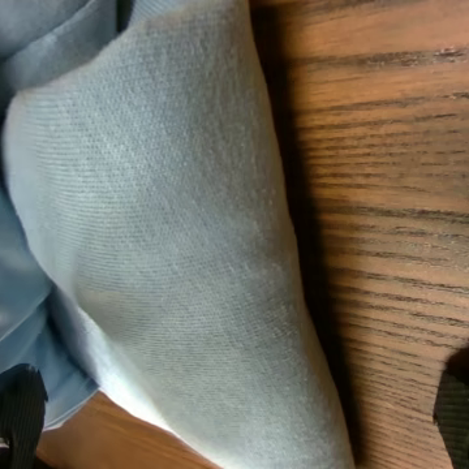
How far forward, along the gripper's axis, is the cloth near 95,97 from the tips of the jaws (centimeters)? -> 1.1 centimetres.
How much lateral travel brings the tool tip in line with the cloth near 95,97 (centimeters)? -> Left: 2.7 centimetres.
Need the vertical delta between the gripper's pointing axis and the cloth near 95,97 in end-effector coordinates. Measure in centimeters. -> Up: 6.1 centimetres.
